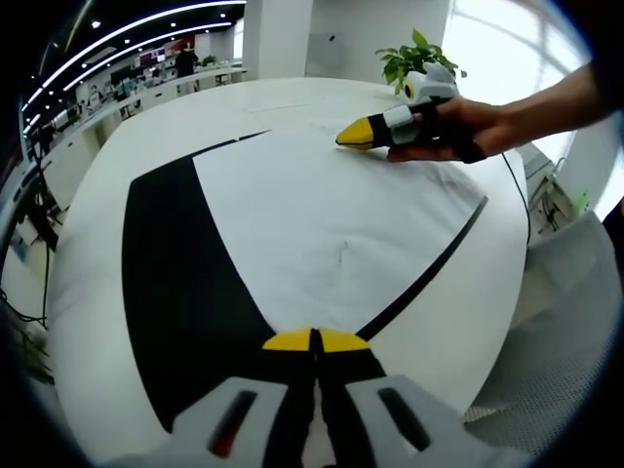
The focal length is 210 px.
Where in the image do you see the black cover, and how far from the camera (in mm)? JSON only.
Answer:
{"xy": [175, 292], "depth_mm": 127}

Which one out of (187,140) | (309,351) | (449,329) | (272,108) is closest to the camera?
(309,351)

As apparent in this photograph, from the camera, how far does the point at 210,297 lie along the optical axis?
129mm

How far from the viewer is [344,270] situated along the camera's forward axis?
0.150 m

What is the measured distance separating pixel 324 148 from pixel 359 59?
3.010m

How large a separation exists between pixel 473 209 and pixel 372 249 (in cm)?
17.8

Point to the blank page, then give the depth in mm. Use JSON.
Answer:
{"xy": [331, 214], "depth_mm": 186}

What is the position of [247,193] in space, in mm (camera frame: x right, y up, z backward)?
(-69, 42, -200)

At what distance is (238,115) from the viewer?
0.378 m

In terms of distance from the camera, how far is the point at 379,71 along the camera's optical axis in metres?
1.991

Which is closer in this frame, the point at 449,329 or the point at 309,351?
the point at 309,351

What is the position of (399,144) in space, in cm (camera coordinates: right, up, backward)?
(10.4, 10.9, -21.9)

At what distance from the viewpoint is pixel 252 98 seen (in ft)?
1.597

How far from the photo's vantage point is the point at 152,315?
0.363 feet

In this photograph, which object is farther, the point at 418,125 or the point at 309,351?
the point at 418,125

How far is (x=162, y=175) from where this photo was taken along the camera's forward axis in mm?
221

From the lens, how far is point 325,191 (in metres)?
0.208

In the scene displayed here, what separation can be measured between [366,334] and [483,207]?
0.942 ft

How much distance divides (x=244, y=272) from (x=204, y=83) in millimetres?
5058
